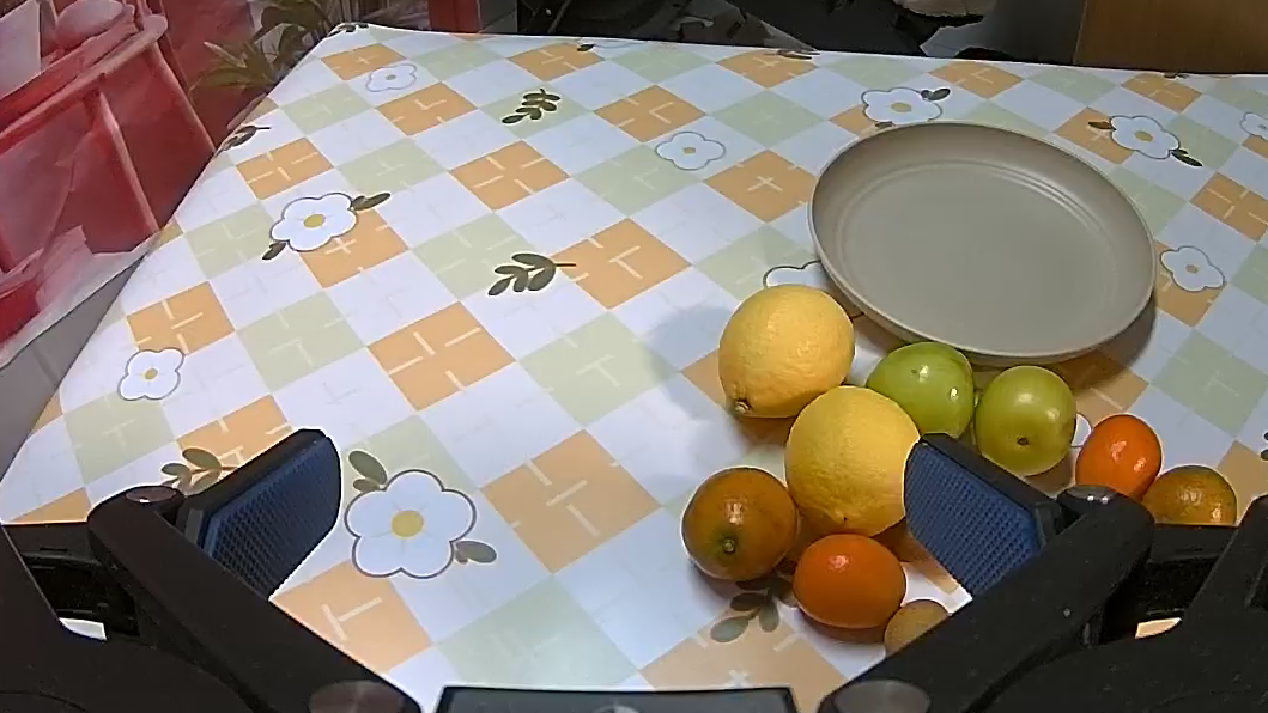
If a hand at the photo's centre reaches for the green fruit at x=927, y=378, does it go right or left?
right
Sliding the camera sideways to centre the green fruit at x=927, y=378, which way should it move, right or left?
right
